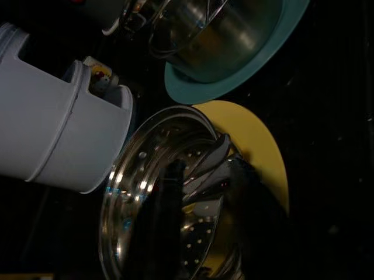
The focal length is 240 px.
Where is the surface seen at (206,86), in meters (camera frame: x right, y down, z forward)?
(0.021, -0.061, 0.288)

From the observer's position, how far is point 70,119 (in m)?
0.351

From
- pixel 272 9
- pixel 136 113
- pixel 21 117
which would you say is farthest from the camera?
pixel 136 113

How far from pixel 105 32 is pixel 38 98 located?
0.339 m

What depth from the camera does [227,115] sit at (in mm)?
232

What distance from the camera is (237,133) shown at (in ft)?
0.716

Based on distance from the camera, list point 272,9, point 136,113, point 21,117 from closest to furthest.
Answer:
point 272,9
point 21,117
point 136,113

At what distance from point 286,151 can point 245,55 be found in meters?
0.116

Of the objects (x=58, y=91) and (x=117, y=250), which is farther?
(x=58, y=91)

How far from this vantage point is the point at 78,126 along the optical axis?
0.359 m

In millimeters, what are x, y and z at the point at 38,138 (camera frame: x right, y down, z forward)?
(-206, 2, 327)

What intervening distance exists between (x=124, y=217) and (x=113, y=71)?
0.376m

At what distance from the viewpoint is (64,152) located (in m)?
0.353

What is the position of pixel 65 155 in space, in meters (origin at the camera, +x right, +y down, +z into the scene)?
(-0.183, 0.028, 0.355)

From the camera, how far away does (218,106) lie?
9.58 inches

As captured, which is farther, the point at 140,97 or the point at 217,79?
the point at 140,97

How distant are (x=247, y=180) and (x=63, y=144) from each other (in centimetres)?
33.3

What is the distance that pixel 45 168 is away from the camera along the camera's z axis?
0.350m

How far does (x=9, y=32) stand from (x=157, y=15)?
207 mm

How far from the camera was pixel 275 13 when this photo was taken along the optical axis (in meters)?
0.242

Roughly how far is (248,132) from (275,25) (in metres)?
0.122

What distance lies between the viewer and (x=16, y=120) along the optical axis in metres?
0.306

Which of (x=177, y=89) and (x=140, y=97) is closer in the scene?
(x=177, y=89)
